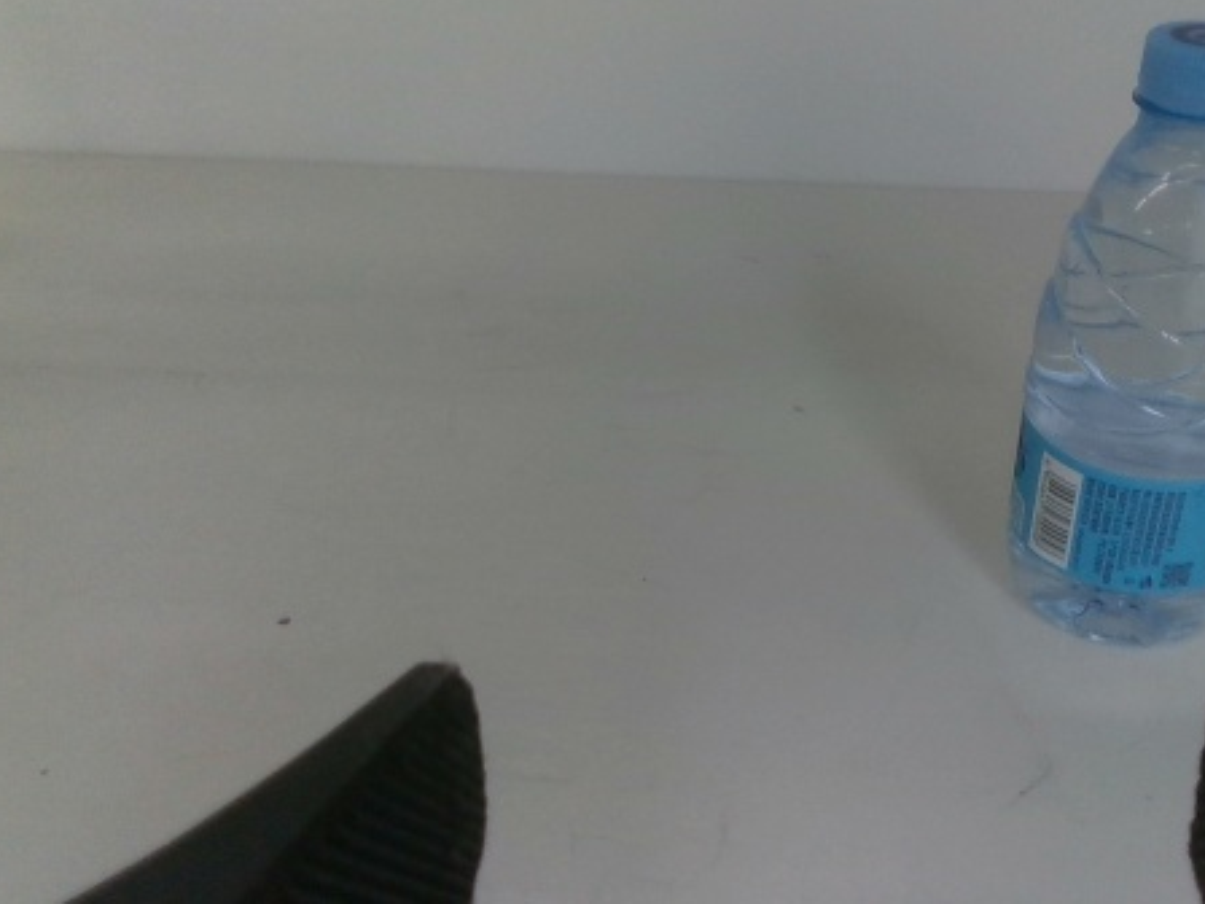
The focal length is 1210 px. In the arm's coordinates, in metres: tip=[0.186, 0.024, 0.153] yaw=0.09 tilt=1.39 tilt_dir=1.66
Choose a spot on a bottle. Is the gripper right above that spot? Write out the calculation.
Bottle: pixel (1163, 326)
Spot straight below the gripper: below the image
Error right in the image ~ 0.084 m
Error up in the image ~ 0.178 m
Image right, in the arm's axes = (cos(yaw), sin(yaw)) = (cos(0.09), sin(0.09)) = (0.996, 0.090)
Image up, in the arm's axes = (-sin(yaw), cos(yaw)) = (-0.090, 0.996)
Move = error right * image right + error up * image up = 0.084 * (0.996, 0.090) + 0.178 * (-0.090, 0.996) = (0.068, 0.185) m
Target = tip + move = (0.186, 0.024) + (0.068, 0.185) = (0.254, 0.209) m
Length of the move = sqrt(0.068**2 + 0.185**2) = 0.197 m
Lined up (within 0.02 m)? 0.197 >= 0.02, so no
